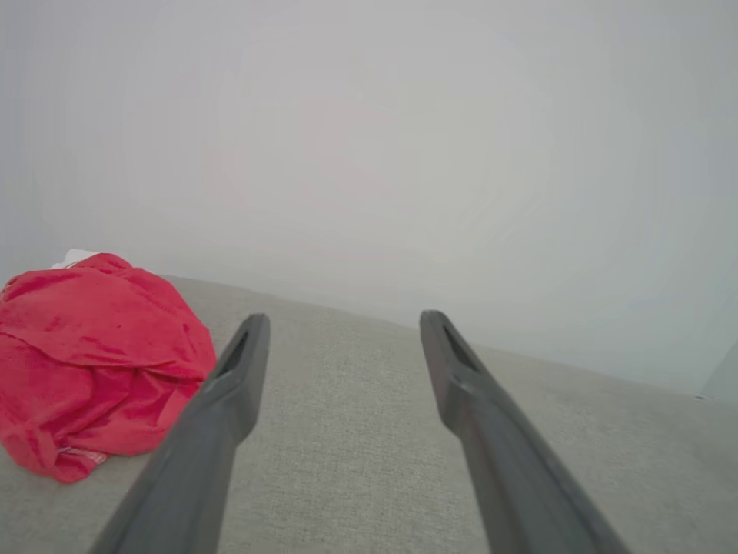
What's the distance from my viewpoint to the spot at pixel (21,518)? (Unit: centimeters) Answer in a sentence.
The camera sees the spot at pixel (21,518) at a depth of 19.1 cm.
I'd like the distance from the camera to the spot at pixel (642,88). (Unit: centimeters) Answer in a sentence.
In this image, the depth of the spot at pixel (642,88) is roughly 52.0 cm.
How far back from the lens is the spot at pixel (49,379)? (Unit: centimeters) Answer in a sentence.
The spot at pixel (49,379) appears at a camera distance of 25.5 cm.
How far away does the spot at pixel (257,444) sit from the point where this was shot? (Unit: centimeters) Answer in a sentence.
Relative to the camera, the spot at pixel (257,444) sits at a depth of 26.8 cm.
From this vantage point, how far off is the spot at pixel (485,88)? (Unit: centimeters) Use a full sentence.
The distance between the camera and the spot at pixel (485,88) comes out to 51.9 cm.
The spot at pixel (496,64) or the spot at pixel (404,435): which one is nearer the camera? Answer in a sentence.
In the depth comparison of the spot at pixel (496,64) and the spot at pixel (404,435), the closer one is the spot at pixel (404,435).
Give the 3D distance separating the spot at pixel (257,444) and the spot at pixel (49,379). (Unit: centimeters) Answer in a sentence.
The estimated distance from the spot at pixel (49,379) to the spot at pixel (257,444) is 15.7 cm.
